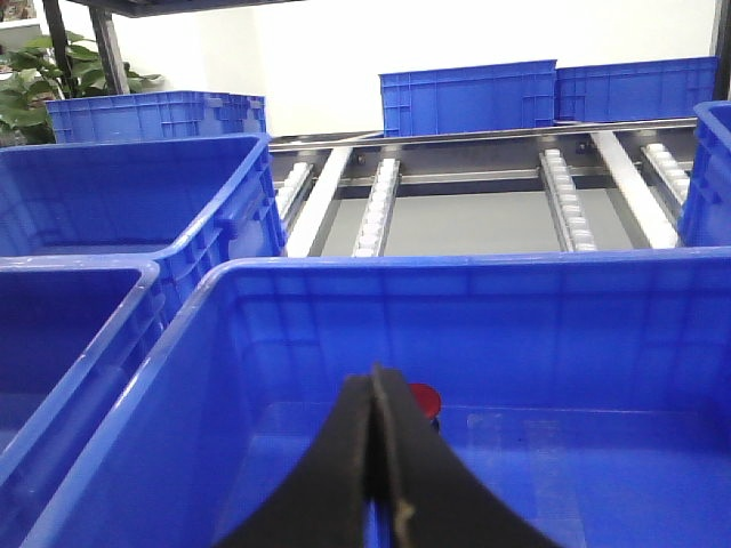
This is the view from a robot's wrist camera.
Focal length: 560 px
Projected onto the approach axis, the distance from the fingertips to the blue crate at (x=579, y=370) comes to 30.5 centimetres.
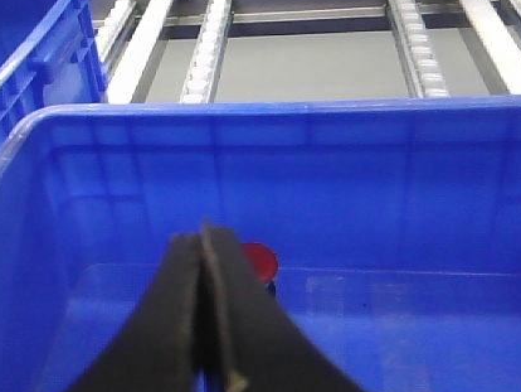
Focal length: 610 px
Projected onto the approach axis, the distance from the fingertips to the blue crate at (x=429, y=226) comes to 30.4 centimetres.
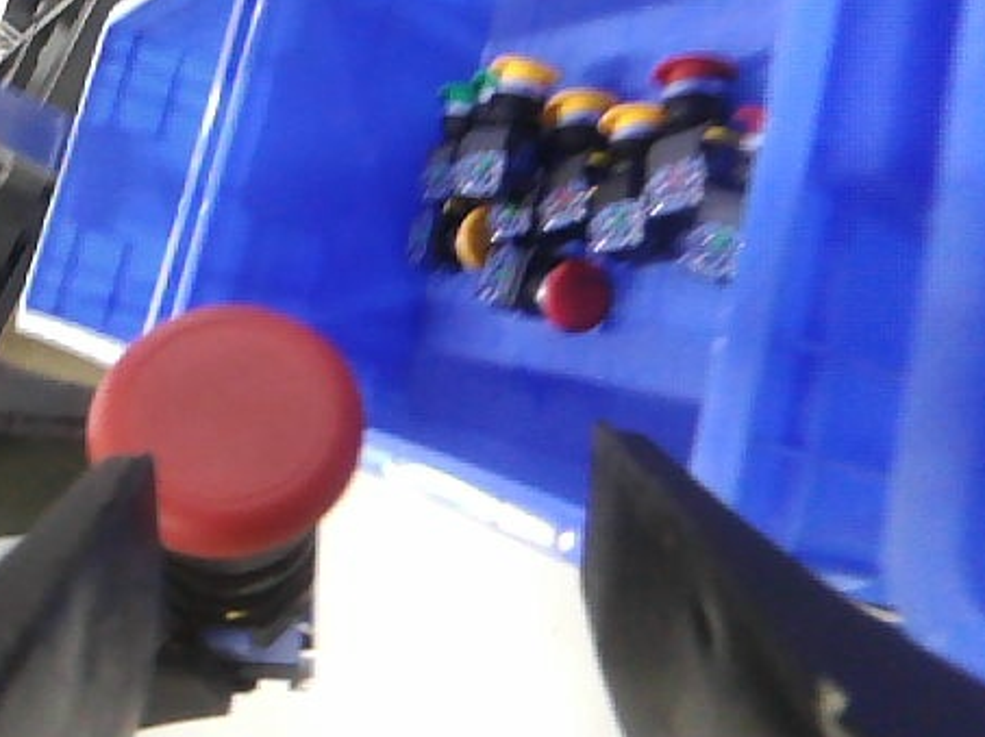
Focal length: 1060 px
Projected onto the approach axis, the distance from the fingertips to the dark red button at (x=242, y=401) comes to 2.2 centimetres.
